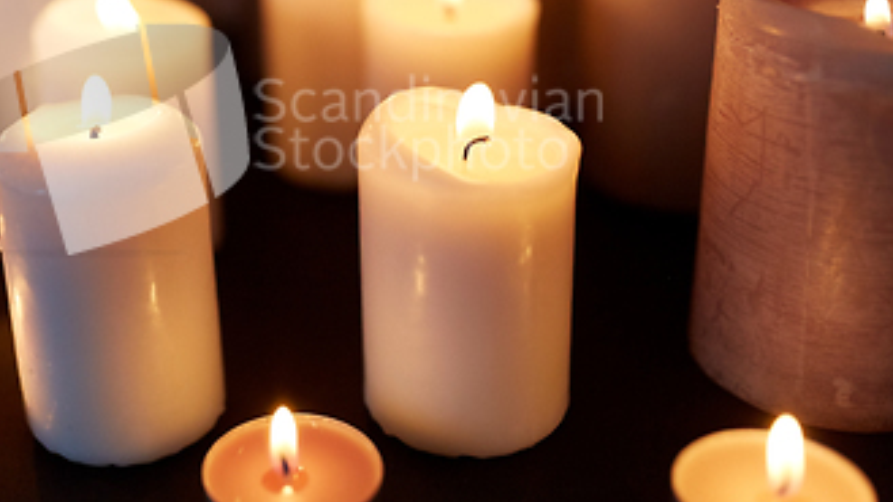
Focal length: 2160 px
Prompt: Could you tell me the width of the cream-colored candle at pixel x=109, y=280? Answer in inches.
Response: 1.8 inches.

Prompt: Can you estimate how wide the candle at pixel x=465, y=269 actually is? Answer in inches.
Response: 1.9 inches.

Prompt: how far apart the cream-colored candle at pixel x=109, y=280 and the candle at pixel x=465, y=269
Answer in inches.
Response: 3.2 inches.

